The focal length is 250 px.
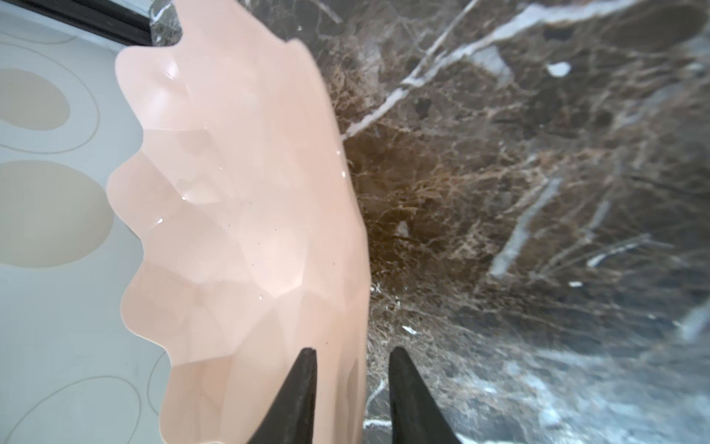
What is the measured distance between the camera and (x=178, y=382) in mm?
184

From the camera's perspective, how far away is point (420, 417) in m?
0.062

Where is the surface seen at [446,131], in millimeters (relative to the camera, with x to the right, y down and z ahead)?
(43, -38, 114)

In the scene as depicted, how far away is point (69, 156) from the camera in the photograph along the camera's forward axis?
11.07 inches

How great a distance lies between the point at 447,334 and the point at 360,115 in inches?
4.56

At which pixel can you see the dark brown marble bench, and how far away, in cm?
[538,192], 9.6 cm

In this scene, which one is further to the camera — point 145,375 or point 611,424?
point 145,375

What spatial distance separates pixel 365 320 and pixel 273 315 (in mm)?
77

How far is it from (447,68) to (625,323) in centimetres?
11.2

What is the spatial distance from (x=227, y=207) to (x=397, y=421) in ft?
0.587

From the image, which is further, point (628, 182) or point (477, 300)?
point (477, 300)

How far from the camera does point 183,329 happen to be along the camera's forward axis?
7.93 inches

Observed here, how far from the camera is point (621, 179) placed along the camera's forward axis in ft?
0.272

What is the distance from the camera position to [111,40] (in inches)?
12.23

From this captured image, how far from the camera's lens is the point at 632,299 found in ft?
0.274

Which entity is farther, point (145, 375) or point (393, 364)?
point (145, 375)

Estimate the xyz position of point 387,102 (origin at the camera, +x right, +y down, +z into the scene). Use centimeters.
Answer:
(1.8, -5.8, 12.9)

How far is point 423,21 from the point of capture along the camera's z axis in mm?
115
